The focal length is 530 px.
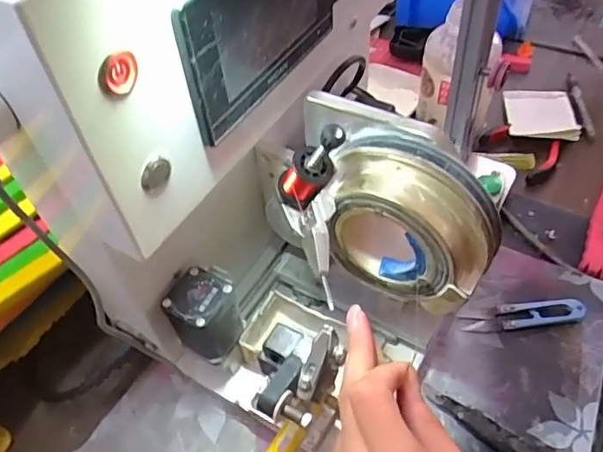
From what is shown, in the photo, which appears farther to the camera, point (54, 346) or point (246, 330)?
point (54, 346)

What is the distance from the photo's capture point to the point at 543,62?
2.268 feet

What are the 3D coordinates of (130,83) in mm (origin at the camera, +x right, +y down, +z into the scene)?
(-76, -63, 235)

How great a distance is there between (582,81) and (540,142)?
0.13 meters

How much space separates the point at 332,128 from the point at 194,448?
28.2cm

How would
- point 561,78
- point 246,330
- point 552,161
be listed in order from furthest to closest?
point 561,78, point 552,161, point 246,330

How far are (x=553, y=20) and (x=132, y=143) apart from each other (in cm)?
66.7

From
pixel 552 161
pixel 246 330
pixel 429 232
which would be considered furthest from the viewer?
pixel 552 161

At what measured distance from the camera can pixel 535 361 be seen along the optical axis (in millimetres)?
451

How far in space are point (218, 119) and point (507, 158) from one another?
1.329 ft

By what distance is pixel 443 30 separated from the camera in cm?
54.0

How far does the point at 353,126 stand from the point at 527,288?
25.2 centimetres

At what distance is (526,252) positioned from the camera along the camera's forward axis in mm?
516

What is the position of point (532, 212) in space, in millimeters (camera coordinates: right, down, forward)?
(234, -14, 549)

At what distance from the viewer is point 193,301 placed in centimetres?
38.1

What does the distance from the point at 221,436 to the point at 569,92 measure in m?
0.55

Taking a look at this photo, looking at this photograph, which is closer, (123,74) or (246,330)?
(123,74)

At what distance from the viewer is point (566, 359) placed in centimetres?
44.8

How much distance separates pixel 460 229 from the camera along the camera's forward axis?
1.059 ft

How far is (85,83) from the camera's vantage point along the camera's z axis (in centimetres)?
21.9

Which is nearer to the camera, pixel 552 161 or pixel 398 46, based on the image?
pixel 552 161

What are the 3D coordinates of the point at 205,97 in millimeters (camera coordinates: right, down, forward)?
(-51, -68, 281)

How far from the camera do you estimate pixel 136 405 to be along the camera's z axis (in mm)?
450
